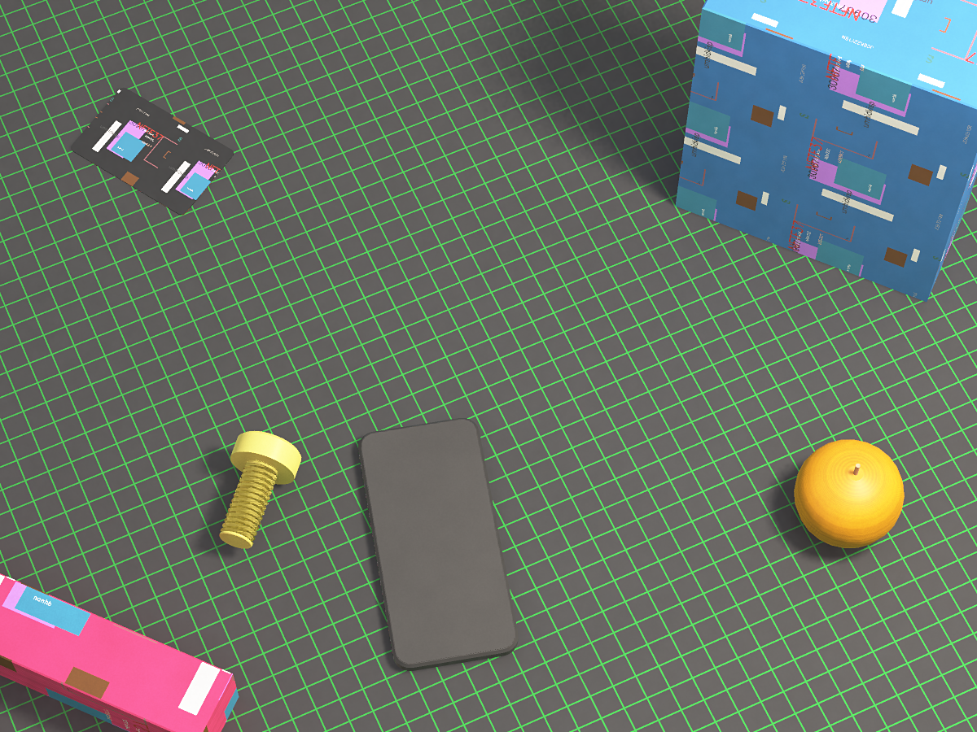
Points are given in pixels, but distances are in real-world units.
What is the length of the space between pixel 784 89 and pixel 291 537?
0.370m

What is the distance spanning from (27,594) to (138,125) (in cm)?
32.5

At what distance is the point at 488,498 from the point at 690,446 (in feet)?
0.398

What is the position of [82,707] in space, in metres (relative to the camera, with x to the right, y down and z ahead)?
(-0.219, 0.185, 1.363)

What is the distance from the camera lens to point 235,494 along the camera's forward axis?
140.5 centimetres

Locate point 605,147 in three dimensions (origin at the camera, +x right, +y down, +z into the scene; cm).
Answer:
(7.1, -13.3, 153.2)

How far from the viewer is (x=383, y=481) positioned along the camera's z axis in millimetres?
1424

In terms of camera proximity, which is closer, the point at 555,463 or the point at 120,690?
the point at 120,690

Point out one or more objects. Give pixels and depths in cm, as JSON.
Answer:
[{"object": "bolt", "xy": [256, 482], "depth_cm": 140.2}]

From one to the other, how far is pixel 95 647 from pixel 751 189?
0.456 m

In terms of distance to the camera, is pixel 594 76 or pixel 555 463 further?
pixel 594 76

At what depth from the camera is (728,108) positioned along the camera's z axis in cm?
139.8

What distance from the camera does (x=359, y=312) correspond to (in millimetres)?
1481

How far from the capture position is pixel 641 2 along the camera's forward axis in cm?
158.0

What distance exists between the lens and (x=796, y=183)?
1434mm

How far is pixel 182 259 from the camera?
149.7cm

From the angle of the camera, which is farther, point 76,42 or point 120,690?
point 76,42

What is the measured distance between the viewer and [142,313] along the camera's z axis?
4.858 ft
